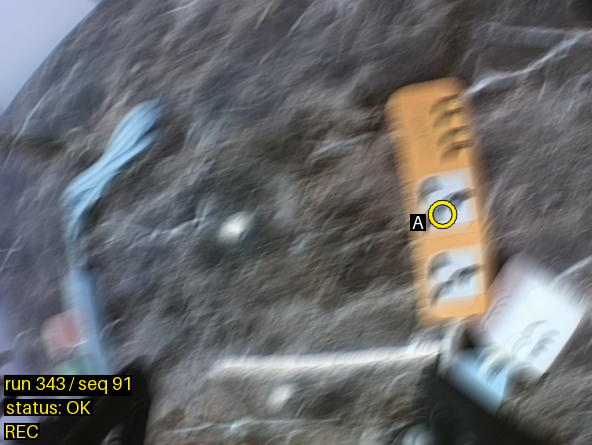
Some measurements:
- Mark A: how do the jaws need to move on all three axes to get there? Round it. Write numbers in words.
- right by four inches; up by zero inches; forward by four inches
